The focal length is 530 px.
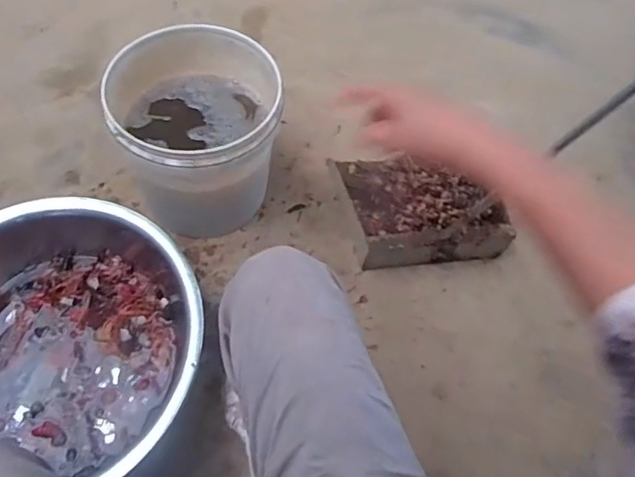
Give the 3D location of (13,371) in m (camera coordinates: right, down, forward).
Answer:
(-0.492, 0.216, 0.841)

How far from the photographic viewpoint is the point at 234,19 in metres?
1.357

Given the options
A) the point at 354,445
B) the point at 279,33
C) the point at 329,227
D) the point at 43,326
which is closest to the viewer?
the point at 354,445

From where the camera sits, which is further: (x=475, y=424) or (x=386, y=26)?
(x=386, y=26)

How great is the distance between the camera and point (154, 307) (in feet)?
3.013

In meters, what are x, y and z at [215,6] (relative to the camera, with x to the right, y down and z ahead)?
(-0.274, -0.622, 1.372)

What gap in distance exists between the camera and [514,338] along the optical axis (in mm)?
1002

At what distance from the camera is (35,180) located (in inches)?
42.10

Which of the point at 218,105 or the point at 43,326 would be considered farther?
the point at 218,105

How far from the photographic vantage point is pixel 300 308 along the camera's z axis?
19.34 inches

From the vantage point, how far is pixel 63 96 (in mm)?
1201

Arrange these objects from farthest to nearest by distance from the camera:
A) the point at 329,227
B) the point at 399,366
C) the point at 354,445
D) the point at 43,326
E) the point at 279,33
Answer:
the point at 279,33 → the point at 329,227 → the point at 399,366 → the point at 43,326 → the point at 354,445

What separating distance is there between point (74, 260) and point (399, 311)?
1.969 feet

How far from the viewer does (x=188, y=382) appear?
75.9 centimetres

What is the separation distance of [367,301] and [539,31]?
886 mm

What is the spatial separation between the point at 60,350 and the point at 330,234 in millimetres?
527

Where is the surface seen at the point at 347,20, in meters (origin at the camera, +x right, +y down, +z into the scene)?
(0.080, -0.584, 1.407)

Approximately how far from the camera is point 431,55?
4.578 ft

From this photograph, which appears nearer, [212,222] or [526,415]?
[526,415]

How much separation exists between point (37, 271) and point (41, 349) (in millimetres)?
148

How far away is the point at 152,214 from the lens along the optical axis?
1043 millimetres

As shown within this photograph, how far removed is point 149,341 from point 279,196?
1.316 ft

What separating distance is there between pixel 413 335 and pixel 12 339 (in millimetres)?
693
